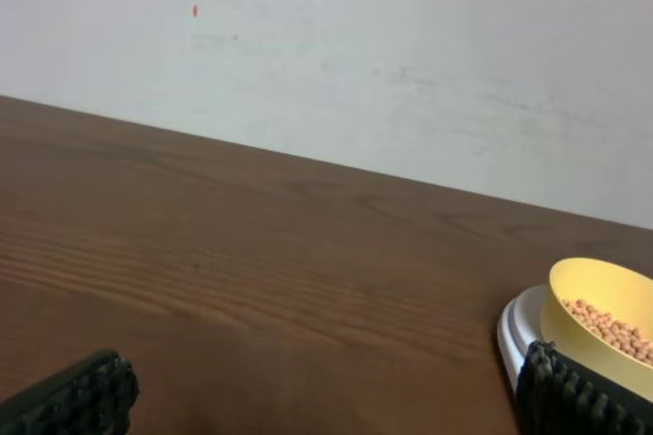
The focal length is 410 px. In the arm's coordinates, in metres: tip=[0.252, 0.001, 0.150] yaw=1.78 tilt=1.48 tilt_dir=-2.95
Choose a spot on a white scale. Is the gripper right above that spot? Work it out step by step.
White scale: at (519, 323)
Spot straight below the gripper: below the image
Gap right in the image ≈ 0.179 m
Gap up in the image ≈ 0.175 m
Image right, in the arm's axes = (cos(yaw), sin(yaw)) = (cos(1.78), sin(1.78)) = (-0.208, 0.978)
Image up, in the arm's axes = (-sin(yaw), cos(yaw)) = (-0.978, -0.208)
Move = gap right * image right + gap up * image up = 0.179 * (-0.208, 0.978) + 0.175 * (-0.978, -0.208) = (-0.208, 0.139) m
Goal = tip + move = (0.252, 0.001) + (-0.208, 0.139) = (0.044, 0.140) m
Length of the move = sqrt((-0.208)^2 + 0.139^2) = 0.250 m
Lined up (within 0.02 m)? 0.250 >= 0.02, so no
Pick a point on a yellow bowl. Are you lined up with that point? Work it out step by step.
Yellow bowl: at (620, 291)
Spot straight below the gripper: below the image
Gap right in the image ≈ 0.266 m
Gap up in the image ≈ 0.199 m
Image right, in the arm's axes = (cos(yaw), sin(yaw)) = (cos(1.78), sin(1.78)) = (-0.208, 0.978)
Image up, in the arm's axes = (-sin(yaw), cos(yaw)) = (-0.978, -0.208)
Move = gap right * image right + gap up * image up = 0.266 * (-0.208, 0.978) + 0.199 * (-0.978, -0.208) = (-0.250, 0.219) m
Goal = tip + move = (0.252, 0.001) + (-0.250, 0.219) = (0.002, 0.220) m
Length of the move = sqrt((-0.250)^2 + 0.219^2) = 0.332 m
Lined up (within 0.02 m)? 0.332 >= 0.02, so no
